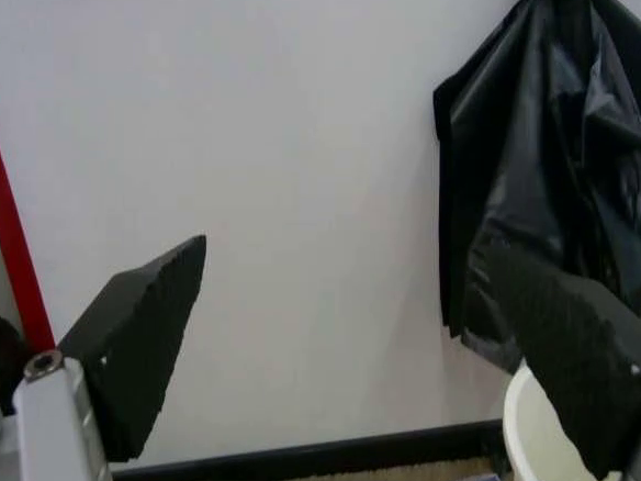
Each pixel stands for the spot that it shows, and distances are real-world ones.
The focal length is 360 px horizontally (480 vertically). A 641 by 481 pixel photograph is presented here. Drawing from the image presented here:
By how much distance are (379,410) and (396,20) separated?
0.46 m

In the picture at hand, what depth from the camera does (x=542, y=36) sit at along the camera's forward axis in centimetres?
43.3

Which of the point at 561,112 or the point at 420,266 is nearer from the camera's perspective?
the point at 561,112

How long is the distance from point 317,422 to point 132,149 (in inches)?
16.89

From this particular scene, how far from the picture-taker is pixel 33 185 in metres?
0.47

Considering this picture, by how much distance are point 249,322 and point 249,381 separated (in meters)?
0.08

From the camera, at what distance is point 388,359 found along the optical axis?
583 mm

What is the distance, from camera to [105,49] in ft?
1.43

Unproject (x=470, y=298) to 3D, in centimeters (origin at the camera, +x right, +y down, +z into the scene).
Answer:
(21.6, 6.2, 51.1)

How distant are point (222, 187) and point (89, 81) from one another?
0.19 meters

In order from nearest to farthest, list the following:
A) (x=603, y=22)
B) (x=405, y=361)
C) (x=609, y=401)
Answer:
(x=609, y=401) → (x=603, y=22) → (x=405, y=361)

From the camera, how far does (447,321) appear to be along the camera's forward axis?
0.54 m

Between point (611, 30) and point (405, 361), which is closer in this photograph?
point (611, 30)

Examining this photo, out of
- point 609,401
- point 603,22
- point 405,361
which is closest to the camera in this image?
point 609,401

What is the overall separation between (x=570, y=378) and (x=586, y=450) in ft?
0.04

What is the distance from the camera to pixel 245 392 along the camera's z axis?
56.1 centimetres

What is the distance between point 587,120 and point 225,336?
0.52m

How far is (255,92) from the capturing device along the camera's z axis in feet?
1.48

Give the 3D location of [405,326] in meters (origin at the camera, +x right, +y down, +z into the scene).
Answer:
(0.137, 0.103, 0.568)

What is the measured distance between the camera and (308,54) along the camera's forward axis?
17.52 inches

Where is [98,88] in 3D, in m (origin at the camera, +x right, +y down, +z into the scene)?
(-0.280, -0.144, 0.445)

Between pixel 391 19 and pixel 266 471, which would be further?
pixel 266 471

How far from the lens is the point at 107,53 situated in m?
0.44
